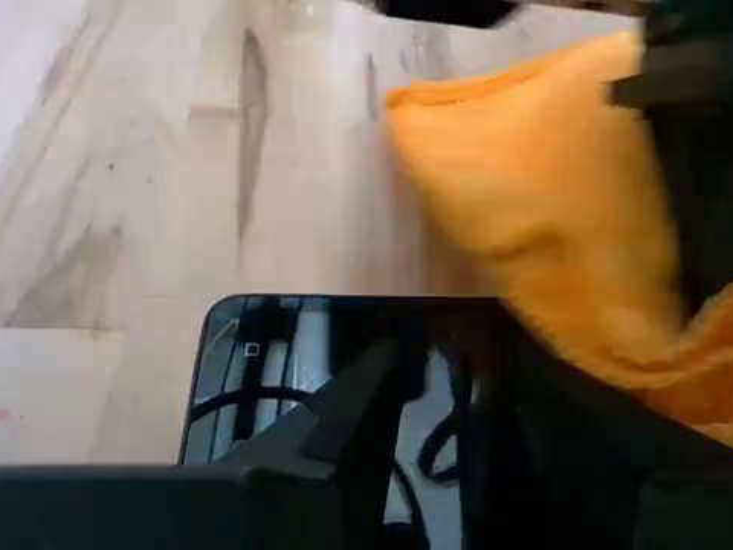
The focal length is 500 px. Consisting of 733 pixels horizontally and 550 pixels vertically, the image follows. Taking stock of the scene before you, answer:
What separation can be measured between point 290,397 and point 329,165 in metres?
0.08

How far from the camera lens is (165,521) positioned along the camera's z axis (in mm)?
37

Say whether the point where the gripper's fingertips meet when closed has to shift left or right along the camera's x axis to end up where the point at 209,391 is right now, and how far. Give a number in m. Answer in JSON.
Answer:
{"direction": "left", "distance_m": 0.057}

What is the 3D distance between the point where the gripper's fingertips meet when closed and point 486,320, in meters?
0.02

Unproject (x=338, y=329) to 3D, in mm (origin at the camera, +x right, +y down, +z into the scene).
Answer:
(-7, 13, 124)

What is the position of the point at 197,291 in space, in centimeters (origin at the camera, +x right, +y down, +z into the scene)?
(-4.4, 0.4, 13.6)

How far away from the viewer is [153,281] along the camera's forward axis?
0.14m

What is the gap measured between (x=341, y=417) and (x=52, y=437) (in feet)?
0.26

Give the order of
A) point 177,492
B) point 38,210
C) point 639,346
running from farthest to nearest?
point 38,210 → point 639,346 → point 177,492

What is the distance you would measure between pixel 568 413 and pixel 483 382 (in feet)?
0.13

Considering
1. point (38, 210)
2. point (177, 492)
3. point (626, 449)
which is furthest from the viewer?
point (38, 210)

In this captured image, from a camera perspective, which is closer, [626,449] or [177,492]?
[177,492]

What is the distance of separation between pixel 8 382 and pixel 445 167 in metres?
0.12

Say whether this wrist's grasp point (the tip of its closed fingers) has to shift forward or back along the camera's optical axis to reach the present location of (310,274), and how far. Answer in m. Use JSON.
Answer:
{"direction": "forward", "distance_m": 0.031}

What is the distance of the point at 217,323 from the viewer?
127 mm

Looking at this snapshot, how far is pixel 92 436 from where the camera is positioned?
0.378 ft

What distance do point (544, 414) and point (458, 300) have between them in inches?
1.84

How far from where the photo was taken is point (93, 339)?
5.03 inches

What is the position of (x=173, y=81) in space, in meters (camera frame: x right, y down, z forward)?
(-0.066, -0.067, 0.178)

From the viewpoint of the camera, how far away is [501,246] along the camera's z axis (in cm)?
12.1

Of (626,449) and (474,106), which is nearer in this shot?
(626,449)

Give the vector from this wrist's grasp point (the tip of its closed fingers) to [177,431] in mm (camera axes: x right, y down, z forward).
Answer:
(-63, 15, 8)

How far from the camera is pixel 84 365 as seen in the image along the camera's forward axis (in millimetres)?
124

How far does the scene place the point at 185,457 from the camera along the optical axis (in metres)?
0.11

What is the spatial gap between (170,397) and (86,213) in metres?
0.06

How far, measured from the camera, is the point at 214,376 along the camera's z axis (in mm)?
120

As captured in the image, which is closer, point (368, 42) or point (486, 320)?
point (486, 320)
